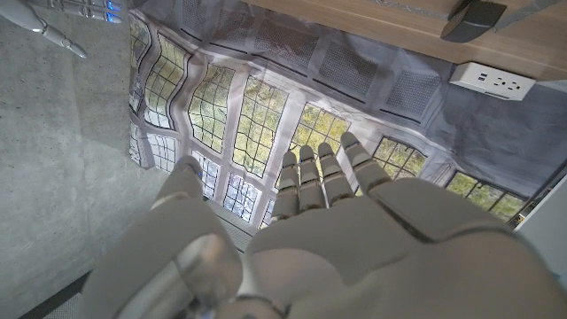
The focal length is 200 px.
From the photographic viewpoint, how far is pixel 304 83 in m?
0.655

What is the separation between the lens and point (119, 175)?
3.931 feet

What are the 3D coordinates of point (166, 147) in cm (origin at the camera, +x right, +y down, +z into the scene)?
(-58.9, -8.2, 103.5)

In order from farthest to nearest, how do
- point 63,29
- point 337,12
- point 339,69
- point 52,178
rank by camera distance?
point 52,178, point 63,29, point 339,69, point 337,12

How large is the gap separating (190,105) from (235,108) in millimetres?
201

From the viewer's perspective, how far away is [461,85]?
53.3 centimetres

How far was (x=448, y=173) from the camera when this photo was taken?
57.9cm

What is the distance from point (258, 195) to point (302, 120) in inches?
14.68

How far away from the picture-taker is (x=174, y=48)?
32.80 inches

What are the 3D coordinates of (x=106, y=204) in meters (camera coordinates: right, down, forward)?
(-1.048, 0.222, 1.198)

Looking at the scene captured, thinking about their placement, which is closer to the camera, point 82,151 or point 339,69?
point 339,69

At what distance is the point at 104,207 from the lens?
1192 mm

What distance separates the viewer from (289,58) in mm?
655

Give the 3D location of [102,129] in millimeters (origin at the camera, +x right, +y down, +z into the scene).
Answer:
(-911, -164, 1015)

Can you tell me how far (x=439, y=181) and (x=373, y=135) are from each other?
227 mm

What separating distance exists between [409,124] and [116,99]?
4.326 ft

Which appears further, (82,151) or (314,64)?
(82,151)

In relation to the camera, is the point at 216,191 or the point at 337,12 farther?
the point at 216,191

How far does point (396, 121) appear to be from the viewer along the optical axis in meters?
0.605

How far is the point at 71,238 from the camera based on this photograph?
1.088 m

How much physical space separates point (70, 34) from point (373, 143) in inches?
47.93

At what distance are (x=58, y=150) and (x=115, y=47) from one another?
50.1 centimetres

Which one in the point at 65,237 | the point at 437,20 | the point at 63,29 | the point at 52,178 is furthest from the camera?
the point at 65,237
